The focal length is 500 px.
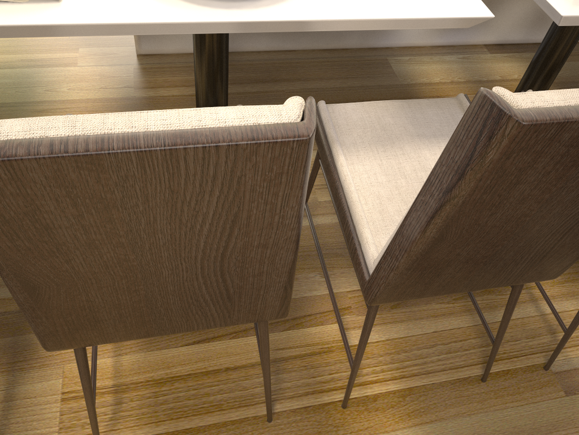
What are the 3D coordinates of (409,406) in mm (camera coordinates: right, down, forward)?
(293, 515, 1228)

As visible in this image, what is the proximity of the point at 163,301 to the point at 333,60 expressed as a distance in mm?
1637

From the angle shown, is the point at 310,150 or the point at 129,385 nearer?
the point at 310,150

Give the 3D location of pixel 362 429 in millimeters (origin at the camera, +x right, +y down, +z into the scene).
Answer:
(173, 549, 1181)

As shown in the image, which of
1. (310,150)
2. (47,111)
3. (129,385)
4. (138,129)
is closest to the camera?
(138,129)

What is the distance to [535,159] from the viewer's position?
23.7 inches

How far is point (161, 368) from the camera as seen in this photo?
4.02 feet

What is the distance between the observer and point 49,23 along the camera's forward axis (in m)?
0.81

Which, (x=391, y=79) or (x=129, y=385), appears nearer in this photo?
(x=129, y=385)

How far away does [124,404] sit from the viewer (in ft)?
3.81

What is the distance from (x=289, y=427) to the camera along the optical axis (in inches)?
46.0

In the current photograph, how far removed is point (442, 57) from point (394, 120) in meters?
1.24

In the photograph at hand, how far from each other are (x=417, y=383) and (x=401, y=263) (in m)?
0.61

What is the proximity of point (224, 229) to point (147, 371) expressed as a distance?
0.78 metres

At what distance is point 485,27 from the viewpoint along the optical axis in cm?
230

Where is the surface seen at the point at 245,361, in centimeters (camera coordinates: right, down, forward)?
(-11, 41, 126)

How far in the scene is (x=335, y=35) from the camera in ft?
7.07

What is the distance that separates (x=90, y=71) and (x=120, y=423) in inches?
52.3

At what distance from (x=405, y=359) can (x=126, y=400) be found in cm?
70

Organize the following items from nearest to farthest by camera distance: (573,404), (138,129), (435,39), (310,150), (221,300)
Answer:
(138,129), (310,150), (221,300), (573,404), (435,39)

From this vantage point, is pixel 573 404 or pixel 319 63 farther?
pixel 319 63

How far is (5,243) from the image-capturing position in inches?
21.0

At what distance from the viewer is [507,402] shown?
1.26 metres
